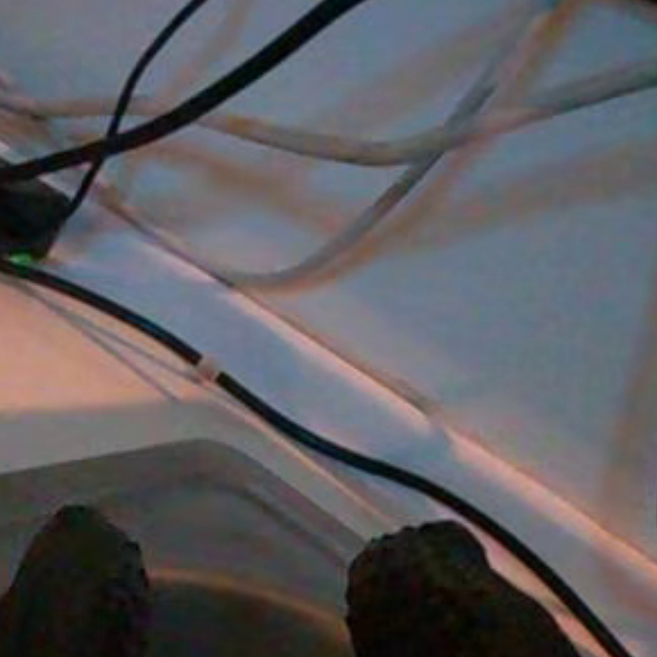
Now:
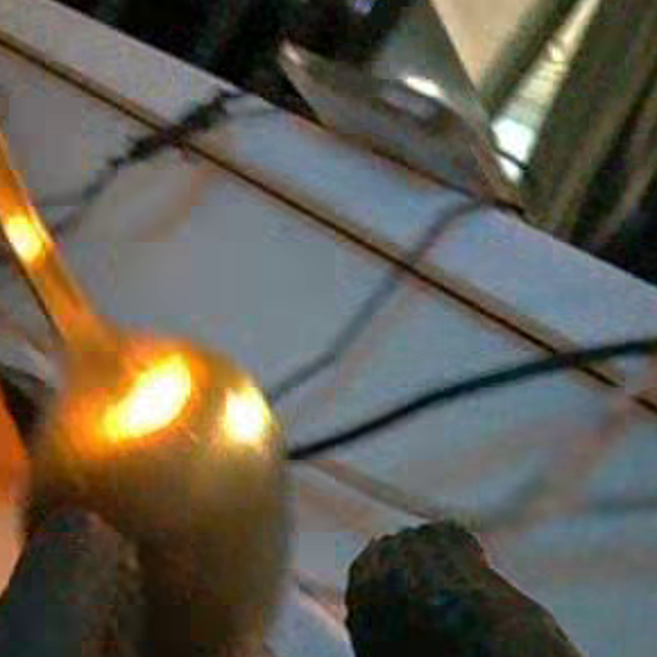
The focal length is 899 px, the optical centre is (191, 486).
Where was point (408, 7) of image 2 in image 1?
out of view
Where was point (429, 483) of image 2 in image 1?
[357, 117]
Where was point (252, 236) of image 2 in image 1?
out of view
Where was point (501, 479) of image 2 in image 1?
[438, 102]
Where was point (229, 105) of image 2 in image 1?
out of view
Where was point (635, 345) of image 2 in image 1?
out of view
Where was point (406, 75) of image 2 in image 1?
out of view
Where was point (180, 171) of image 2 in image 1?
out of view
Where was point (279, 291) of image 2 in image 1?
out of view
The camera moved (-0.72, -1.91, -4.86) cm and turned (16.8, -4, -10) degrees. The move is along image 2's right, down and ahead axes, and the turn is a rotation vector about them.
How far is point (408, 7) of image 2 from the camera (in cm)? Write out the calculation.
Match in image 1: out of view, so can't triangulate
Depth by eye ≈ 52.8 cm
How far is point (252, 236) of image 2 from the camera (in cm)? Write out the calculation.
Match in image 1: out of view, so can't triangulate
Depth by eye ≈ 49.7 cm
